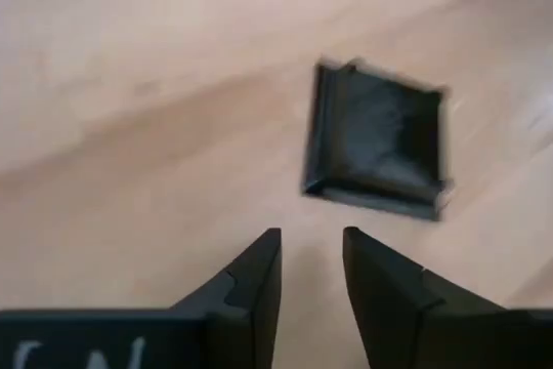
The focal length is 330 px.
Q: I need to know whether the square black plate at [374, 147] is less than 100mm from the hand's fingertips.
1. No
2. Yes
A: 2
